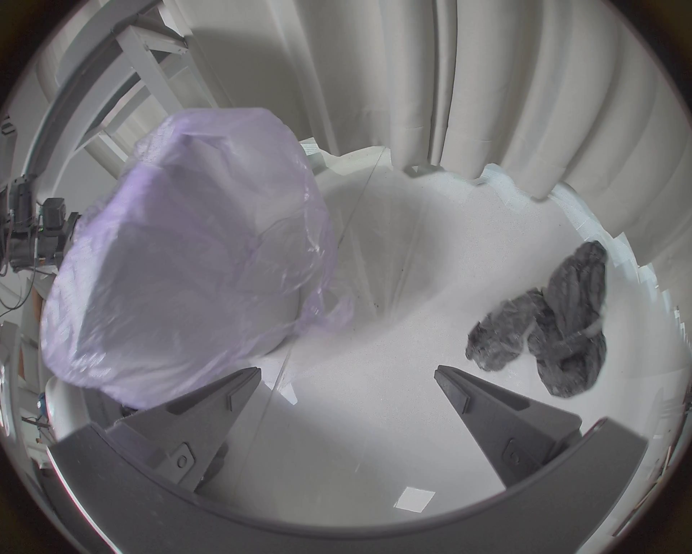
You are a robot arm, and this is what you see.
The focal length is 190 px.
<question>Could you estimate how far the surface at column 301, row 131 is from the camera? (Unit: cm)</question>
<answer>roughly 39.7 centimeters</answer>
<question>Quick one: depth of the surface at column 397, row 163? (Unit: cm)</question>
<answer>roughly 30.1 centimeters</answer>
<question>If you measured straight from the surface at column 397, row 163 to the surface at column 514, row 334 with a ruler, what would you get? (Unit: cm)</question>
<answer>roughly 31.6 centimeters</answer>
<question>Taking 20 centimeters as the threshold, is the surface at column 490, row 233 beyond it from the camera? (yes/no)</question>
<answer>yes</answer>
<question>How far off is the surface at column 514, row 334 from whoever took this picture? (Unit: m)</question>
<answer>roughly 0.122 meters</answer>
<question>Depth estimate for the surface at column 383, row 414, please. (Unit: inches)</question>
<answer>roughly 7.9 inches</answer>
